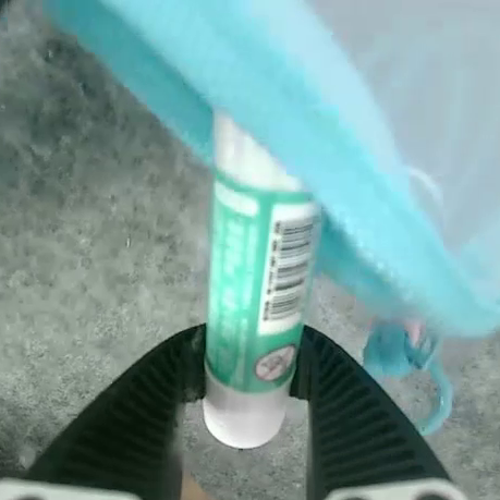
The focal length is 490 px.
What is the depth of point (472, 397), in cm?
21.2
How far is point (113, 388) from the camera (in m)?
0.10
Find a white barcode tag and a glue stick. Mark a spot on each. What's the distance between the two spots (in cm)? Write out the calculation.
White barcode tag: pixel (294, 234), depth ≈ 7.7 cm
Glue stick: pixel (265, 223), depth ≈ 7.5 cm
Gap across the image ≈ 0.5 cm
Depth gap = 7.7 - 7.5 = 0.2 cm
Straight-line distance = √(gap across the image² + depth gap²) = √(0.5² + 0.2²) = 0.5 cm
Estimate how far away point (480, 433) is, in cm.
22.0
